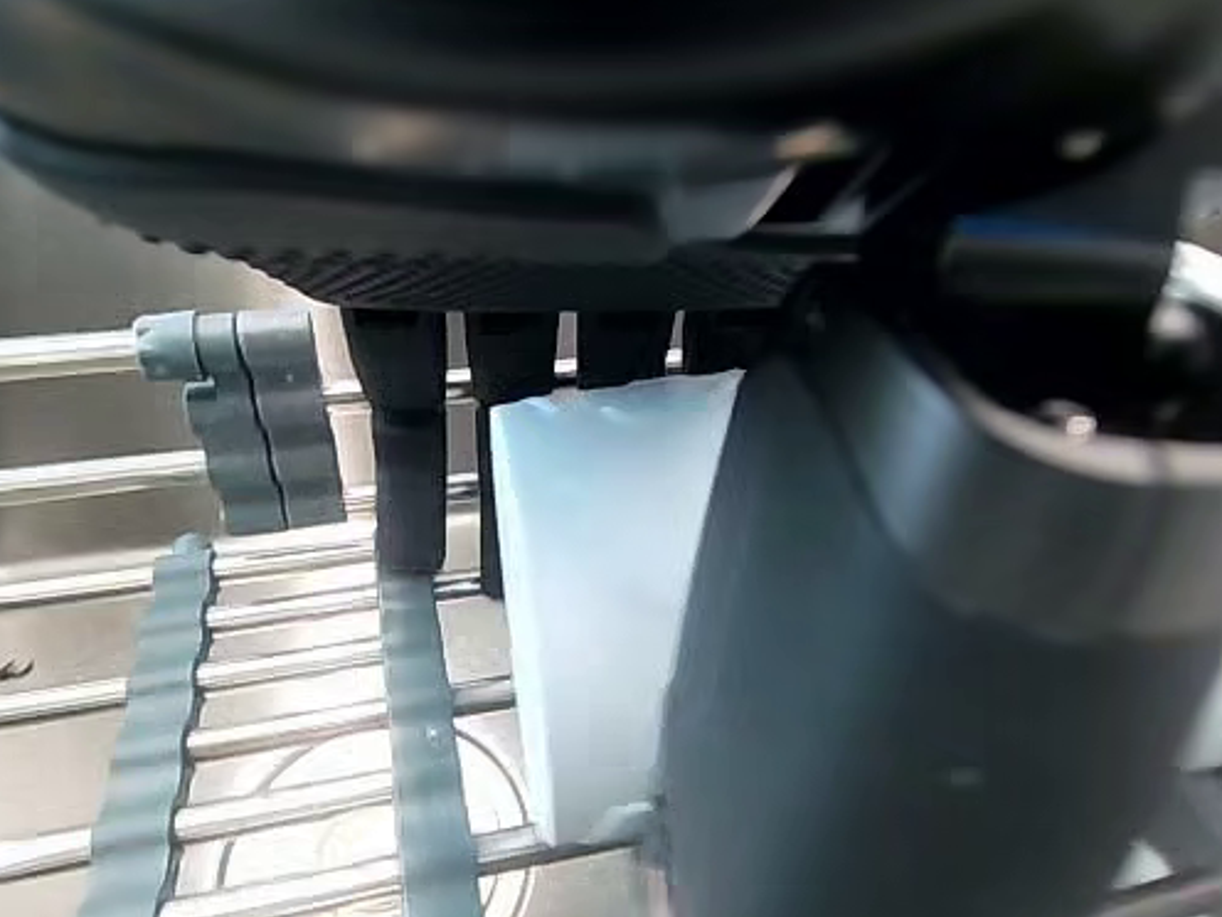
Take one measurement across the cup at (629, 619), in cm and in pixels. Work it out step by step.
True span ~ 5.1 cm
Endpoints: (613, 390), (642, 803)
Apparent span = sqrt((642 - 613)**2 + (803 - 390)**2) = 414 px
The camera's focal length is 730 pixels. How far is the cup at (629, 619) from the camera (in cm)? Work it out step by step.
Distance = focal length * true span / apparent span = 730 * 5.1 / 414 = 9.0 cm
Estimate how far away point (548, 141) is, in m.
0.047
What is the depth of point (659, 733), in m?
0.082
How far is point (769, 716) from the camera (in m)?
0.059
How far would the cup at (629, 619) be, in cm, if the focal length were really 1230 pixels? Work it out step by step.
Distance = focal length * true span / apparent span = 1230 * 5.1 / 414 = 15.2 cm
